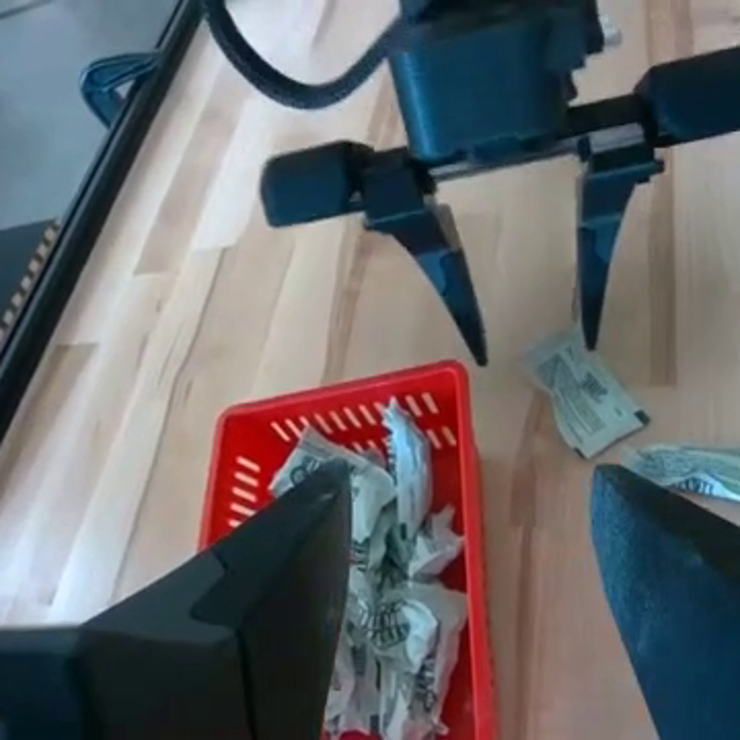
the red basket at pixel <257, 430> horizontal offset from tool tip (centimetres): left 7.8
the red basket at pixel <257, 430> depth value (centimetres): 29.0
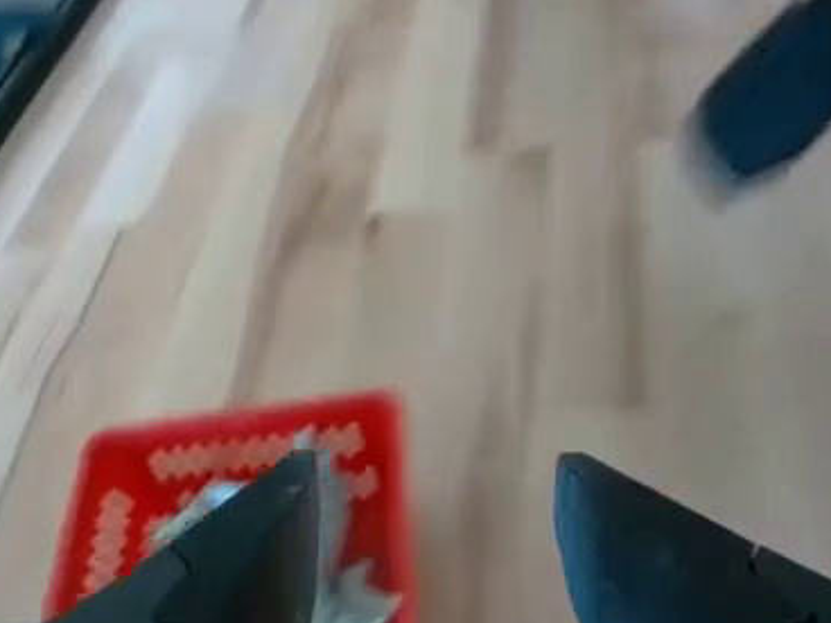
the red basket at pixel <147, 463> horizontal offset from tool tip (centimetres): left 9.0
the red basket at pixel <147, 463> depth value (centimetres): 26.0
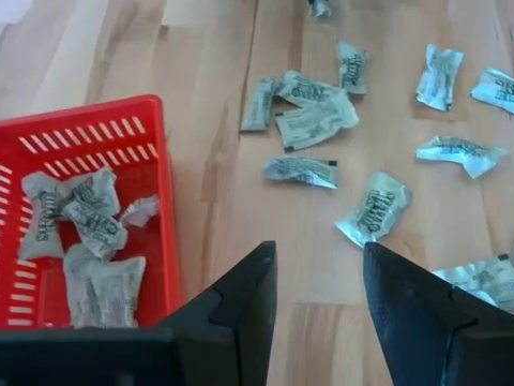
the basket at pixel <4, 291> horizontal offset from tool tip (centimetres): left 17.1
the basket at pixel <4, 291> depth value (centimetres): 19.3
